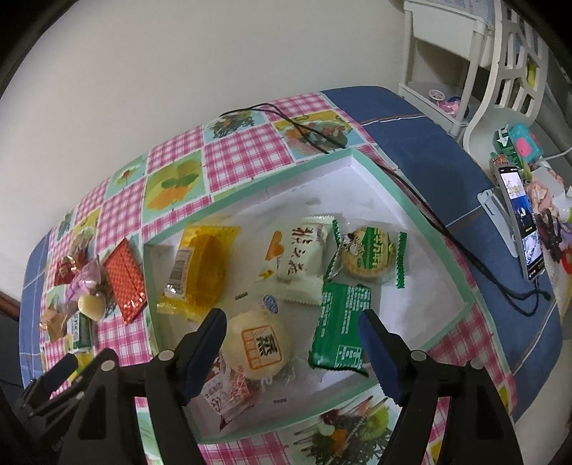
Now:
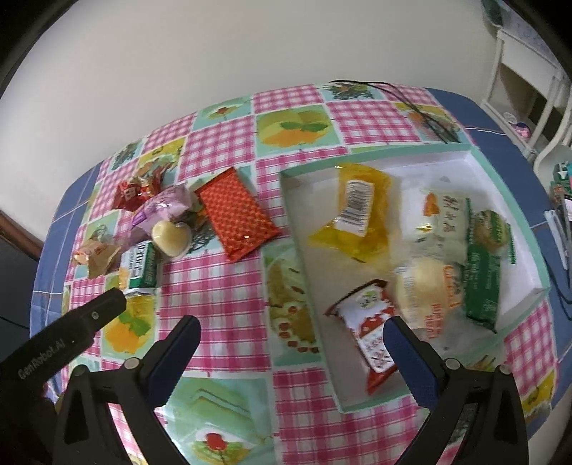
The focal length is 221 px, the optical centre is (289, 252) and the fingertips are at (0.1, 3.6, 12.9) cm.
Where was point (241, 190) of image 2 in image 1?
[129, 261]
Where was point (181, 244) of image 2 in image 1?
[99, 310]
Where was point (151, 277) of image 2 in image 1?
[86, 339]
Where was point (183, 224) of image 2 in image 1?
[100, 293]
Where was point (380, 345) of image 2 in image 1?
[215, 394]
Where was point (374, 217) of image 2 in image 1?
[192, 282]
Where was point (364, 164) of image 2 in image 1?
[213, 216]
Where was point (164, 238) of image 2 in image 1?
[86, 309]
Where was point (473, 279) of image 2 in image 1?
[320, 325]
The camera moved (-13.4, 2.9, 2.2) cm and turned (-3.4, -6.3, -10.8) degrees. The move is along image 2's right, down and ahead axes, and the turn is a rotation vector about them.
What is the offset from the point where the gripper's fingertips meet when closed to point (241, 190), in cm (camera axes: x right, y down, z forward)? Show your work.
Match in image 1: (129, 261)
Lens distortion: too large to triangulate
Depth ≈ 24.4 cm
Right of the camera ≈ -5.6 cm
Down from the camera ≈ -7.2 cm
Offset = (right, down, depth) − fingertips = (-5.6, -7.2, 24.4) − (0.1, 3.6, 12.9) = (-5.7, -10.8, 11.5) cm
Between the fingers? no
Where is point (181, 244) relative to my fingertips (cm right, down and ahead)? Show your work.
Match in image 1: (99, 310)
Lens distortion: too large to triangulate
Depth ≈ 22.7 cm
Right of the camera ≈ -12.2 cm
Down from the camera ≈ -0.9 cm
Offset = (right, down, depth) − fingertips = (-12.2, -0.9, 22.7) − (0.1, 3.6, 12.9) = (-12.3, -4.5, 9.8) cm
Between the fingers? no
